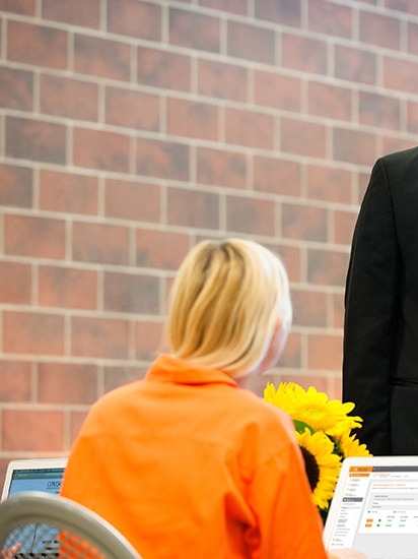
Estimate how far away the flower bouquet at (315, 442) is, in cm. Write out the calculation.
Edges: (266, 385), (327, 513)
True span ≈ 32.2 cm
Apparent span = sqrt((327 - 266)^2 + (513 - 385)^2) = 142 px
Focal length ≈ 2100 px
Distance from the camera = focal length * true span / apparent span = 2100 * 32.2 / 142 = 476.2 cm
